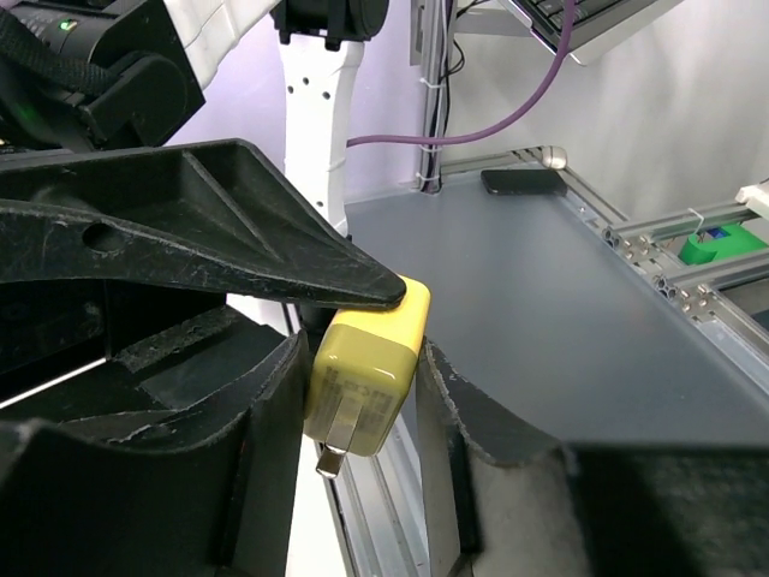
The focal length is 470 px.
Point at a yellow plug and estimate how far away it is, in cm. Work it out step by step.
Location: (364, 367)
Edge pixels: (315, 363), (409, 389)
Apparent size = sqrt((409 - 315)^2 + (389 - 363)^2) = 98 px
True size ≈ 2.6 cm
Depth = focal length * true size / apparent size = 470 * 2.6 / 98 = 12.5 cm
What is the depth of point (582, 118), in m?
0.97
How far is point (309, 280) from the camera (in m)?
0.13
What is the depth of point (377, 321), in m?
0.13
